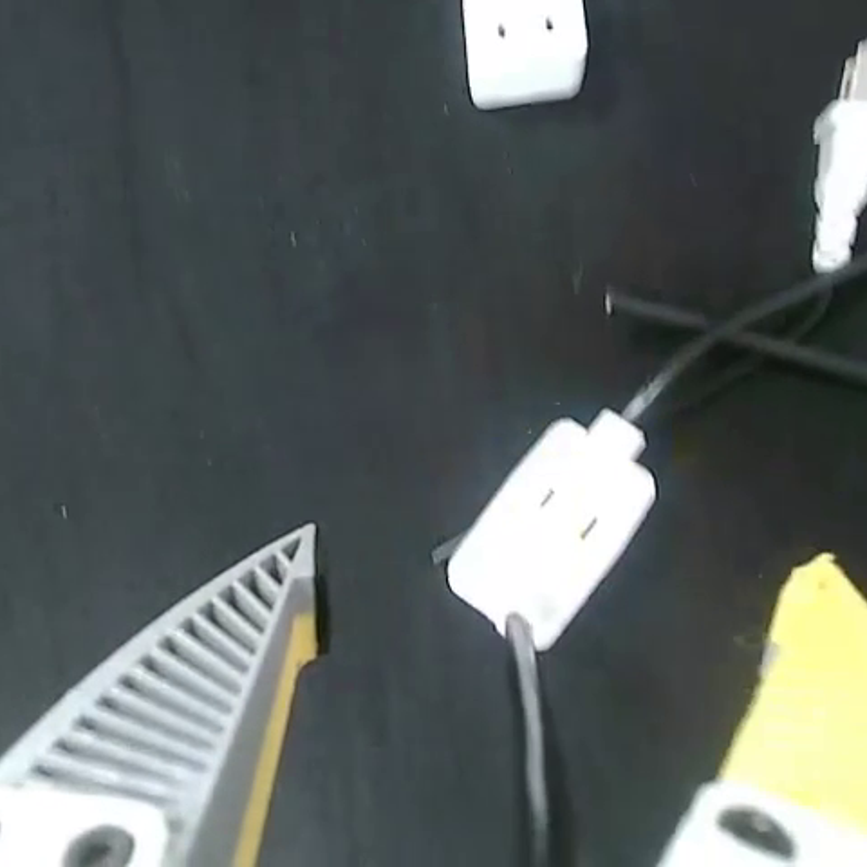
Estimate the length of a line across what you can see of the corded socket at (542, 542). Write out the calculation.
Physical size ~ 5.9 cm
Edges: (486, 617), (633, 425)
Size in pixels = sqrt((633 - 486)**2 + (617 - 425)**2) = 242 px
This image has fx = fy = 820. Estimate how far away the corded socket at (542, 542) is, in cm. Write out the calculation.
Distance from the camera = focal length * physical size / size in pixels = 820 * 5.9 / 242 = 20.0 cm
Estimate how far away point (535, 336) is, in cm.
21.8
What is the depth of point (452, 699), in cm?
21.4
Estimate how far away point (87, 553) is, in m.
0.229
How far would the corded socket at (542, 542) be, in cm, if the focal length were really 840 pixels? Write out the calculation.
Distance from the camera = focal length * physical size / size in pixels = 840 * 5.9 / 242 = 20.5 cm
